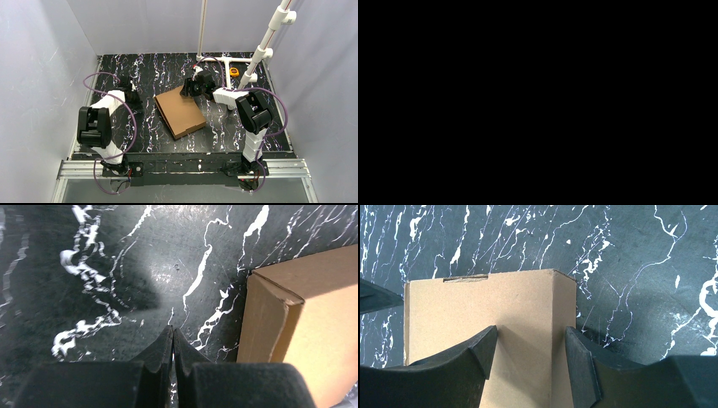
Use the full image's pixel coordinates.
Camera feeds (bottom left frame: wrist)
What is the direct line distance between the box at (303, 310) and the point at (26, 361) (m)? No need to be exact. That's roughly 0.23 m.
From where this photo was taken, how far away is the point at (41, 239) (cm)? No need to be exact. Estimated at 11 cm.
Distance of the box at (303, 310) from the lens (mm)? 134 mm or so.
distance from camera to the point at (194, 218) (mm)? Its depth is about 134 mm.
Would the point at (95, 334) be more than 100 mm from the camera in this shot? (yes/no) yes
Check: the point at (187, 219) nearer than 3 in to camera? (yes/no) no
